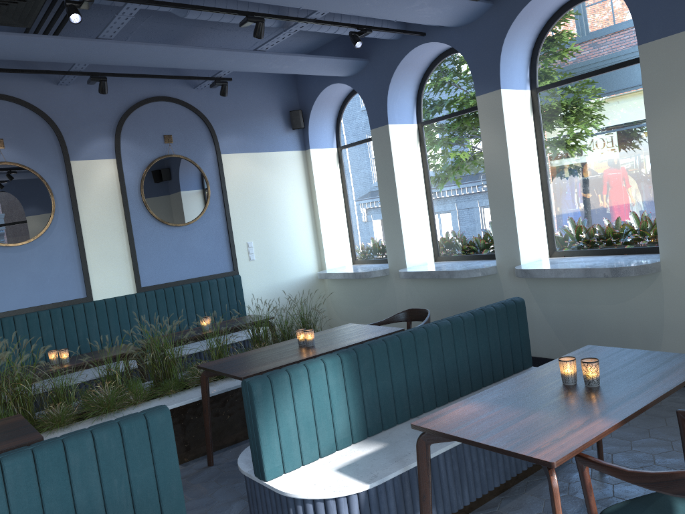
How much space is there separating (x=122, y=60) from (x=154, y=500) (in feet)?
14.0

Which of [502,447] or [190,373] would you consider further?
[190,373]

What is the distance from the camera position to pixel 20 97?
6.10m

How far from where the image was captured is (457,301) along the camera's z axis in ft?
21.1

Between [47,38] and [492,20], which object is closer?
[47,38]

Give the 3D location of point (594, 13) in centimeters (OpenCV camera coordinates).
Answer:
(225, -218, 530)

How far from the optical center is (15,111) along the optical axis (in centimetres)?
607

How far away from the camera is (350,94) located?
26.4 ft

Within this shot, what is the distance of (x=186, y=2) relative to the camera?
4.92 m

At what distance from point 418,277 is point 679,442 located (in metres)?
3.14

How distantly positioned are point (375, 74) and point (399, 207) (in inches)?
62.0

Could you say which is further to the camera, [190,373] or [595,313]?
[595,313]

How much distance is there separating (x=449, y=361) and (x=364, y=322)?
4.10 m

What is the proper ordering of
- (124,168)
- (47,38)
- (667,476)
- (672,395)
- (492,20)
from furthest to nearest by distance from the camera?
(124,168)
(492,20)
(47,38)
(672,395)
(667,476)

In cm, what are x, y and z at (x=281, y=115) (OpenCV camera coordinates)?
(-82, -191, 802)

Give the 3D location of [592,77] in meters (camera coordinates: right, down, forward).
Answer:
(2.28, -1.64, 5.40)

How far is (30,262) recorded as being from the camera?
611 cm

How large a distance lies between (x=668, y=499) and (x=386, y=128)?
5.33 meters

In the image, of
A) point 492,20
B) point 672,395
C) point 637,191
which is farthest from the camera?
point 492,20

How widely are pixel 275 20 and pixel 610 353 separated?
410 centimetres

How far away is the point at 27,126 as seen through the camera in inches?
241

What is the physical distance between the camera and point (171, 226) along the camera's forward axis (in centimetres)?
703

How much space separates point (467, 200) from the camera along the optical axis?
22.2 feet
